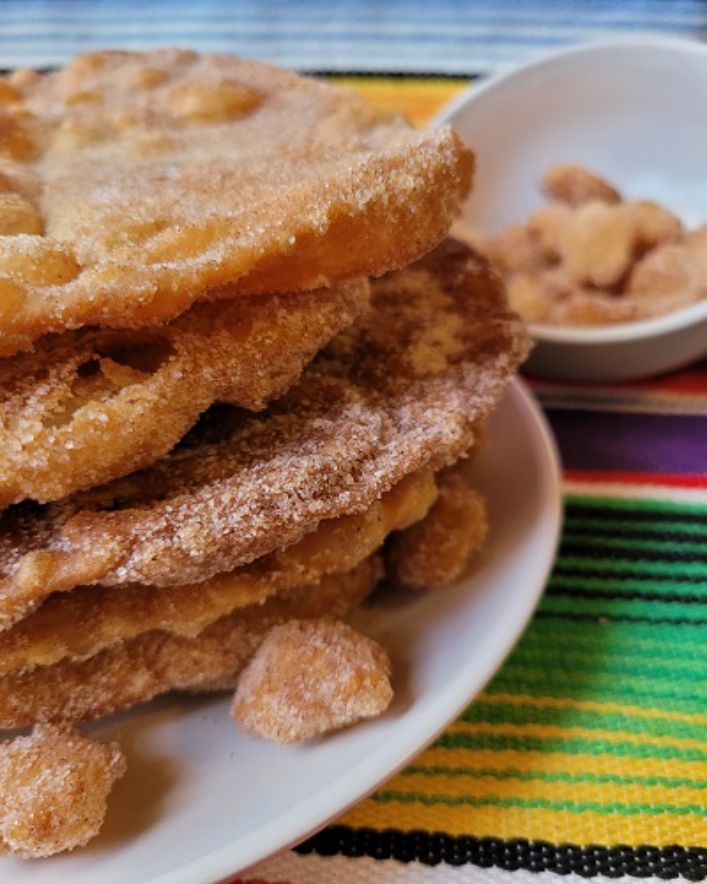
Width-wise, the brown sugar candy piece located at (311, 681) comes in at 1 inch.
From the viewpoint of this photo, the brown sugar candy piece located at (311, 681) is 11 inches away.
